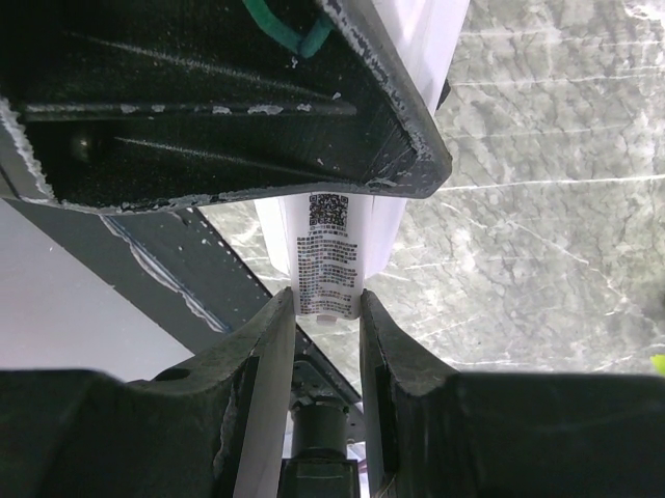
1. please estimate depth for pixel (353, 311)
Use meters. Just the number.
0.143
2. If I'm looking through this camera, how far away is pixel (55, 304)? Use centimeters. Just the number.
37.4
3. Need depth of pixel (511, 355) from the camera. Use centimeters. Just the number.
44.0
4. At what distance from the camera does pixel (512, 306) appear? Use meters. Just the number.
0.388
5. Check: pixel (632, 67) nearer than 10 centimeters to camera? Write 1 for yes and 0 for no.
0
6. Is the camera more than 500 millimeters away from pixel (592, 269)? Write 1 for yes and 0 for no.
0
